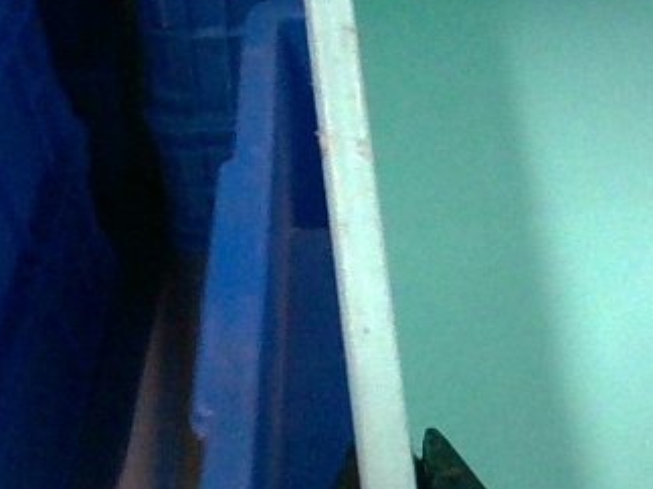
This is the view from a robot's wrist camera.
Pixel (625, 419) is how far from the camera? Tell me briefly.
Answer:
Roughly 160 millimeters.
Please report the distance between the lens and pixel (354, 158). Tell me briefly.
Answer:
I'd estimate 75 millimeters.
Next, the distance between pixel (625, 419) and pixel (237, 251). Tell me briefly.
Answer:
About 185 millimeters, straight-line.
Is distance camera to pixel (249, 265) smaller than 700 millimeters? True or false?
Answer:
true
